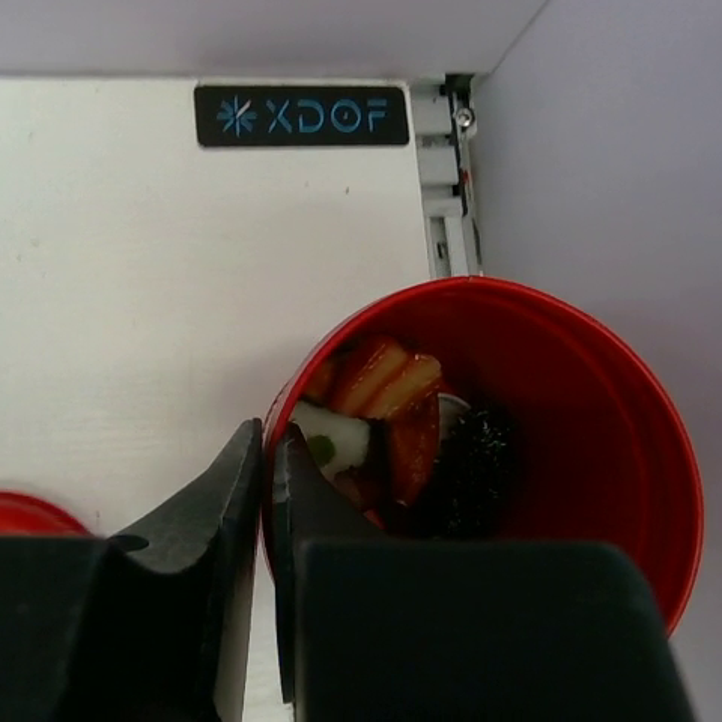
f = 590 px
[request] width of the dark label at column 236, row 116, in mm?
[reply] 32 millimeters
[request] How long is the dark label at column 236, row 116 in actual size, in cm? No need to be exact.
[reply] 11 centimeters
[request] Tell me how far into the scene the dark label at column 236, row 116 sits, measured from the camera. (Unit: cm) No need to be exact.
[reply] 30 centimeters
